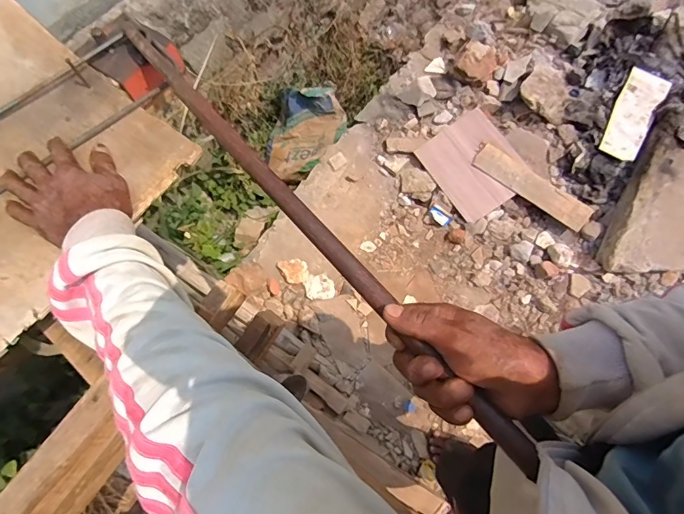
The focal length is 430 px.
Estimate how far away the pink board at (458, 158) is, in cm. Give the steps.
Edges: (444, 127), (504, 203)
Physical span ≈ 35.0 cm
Span in the image = √((504 − 444)² + (203 − 127)²) = 97 px
Depth = focal length × physical span / span in the image = 430 × 35.0 / 97 = 155.2 cm
